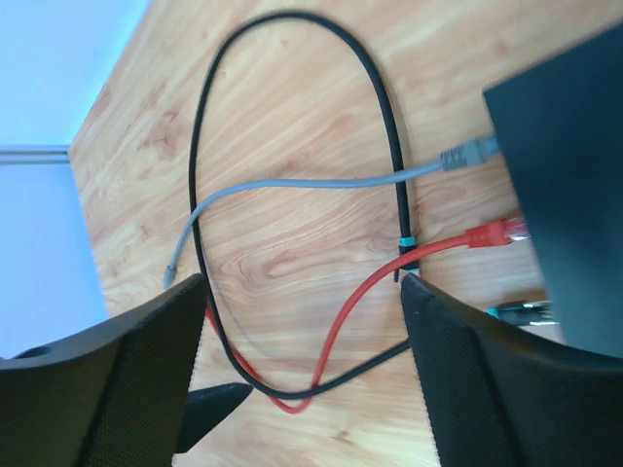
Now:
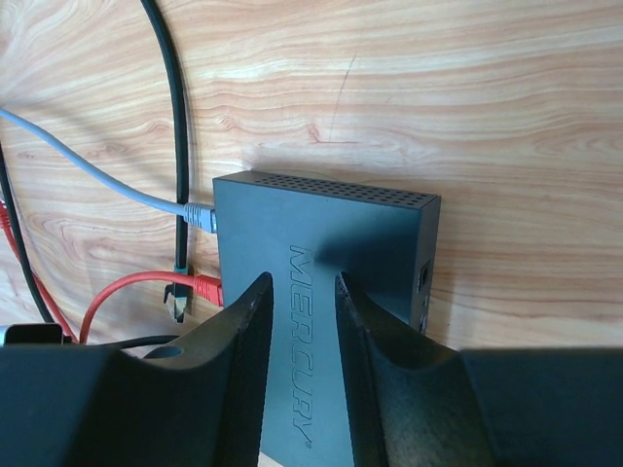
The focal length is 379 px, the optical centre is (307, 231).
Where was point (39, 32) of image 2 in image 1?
[228, 100]
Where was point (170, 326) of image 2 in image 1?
hidden
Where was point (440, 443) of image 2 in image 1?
on the gripper
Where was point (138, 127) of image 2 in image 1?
[320, 130]
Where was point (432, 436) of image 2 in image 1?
on the gripper
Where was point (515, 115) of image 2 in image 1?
out of view
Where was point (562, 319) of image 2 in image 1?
out of view
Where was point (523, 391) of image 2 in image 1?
on the gripper
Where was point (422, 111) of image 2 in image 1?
out of view
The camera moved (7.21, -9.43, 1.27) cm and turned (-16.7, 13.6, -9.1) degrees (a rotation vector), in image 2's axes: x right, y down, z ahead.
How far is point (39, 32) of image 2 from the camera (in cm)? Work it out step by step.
In image 1: (228, 100)
Lens distortion: small
With the camera's turn undone = (228, 100) rotated by (16.7, -13.6, 9.1) degrees = (142, -84)
Parallax in y = -84 - 32 = -116 px
Pixels from centre = -84 - 231 = -315 px
Depth = (focal length * move down - pixels from centre * move ahead) / parallax = (379 * (-9.43) - (-315) * 1.27) / (-116) = (-3573.97 - (-400.05)) / (-116) = -3173.92 / (-116) = 27.4 cm
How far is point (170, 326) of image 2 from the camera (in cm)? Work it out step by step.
In image 1: hidden, so can't triangulate
Depth by eye ~ 28.4 cm
